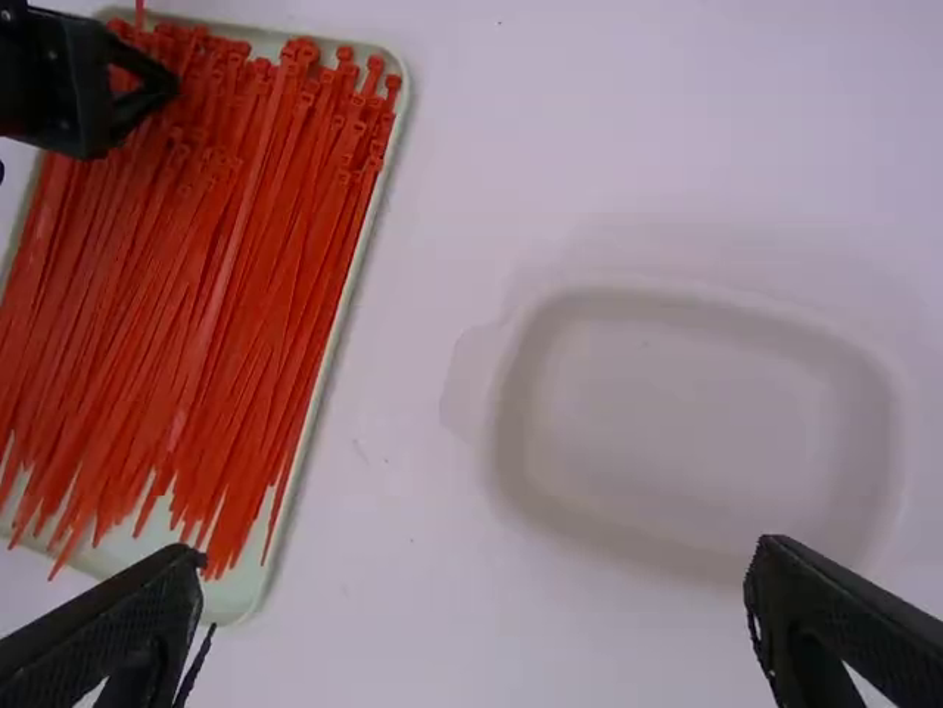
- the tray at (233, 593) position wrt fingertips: Left: 15.0 cm, down: 21.3 cm and forward: 18.7 cm.
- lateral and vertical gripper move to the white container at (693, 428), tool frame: Right: 11.7 cm and down: 9.5 cm.
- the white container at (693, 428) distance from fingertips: 24.5 cm.
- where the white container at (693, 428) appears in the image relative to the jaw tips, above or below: Above.
